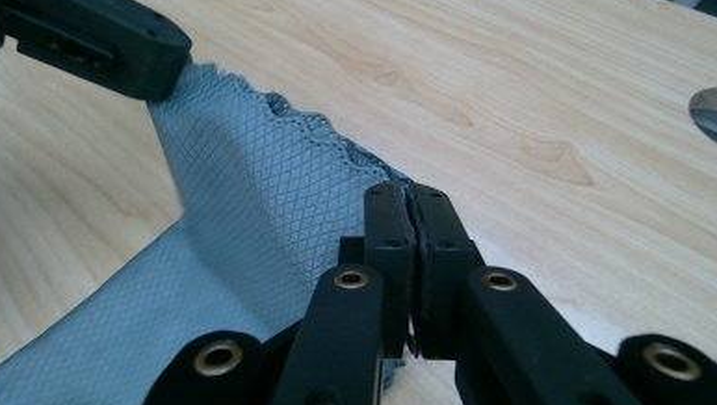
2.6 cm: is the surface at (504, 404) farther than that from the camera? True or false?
True.
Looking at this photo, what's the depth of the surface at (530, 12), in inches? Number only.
10.6
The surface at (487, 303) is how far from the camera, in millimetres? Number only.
65
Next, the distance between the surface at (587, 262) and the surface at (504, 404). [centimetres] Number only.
13.9
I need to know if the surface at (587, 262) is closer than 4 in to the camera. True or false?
False.
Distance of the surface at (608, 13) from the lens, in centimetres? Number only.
26.4
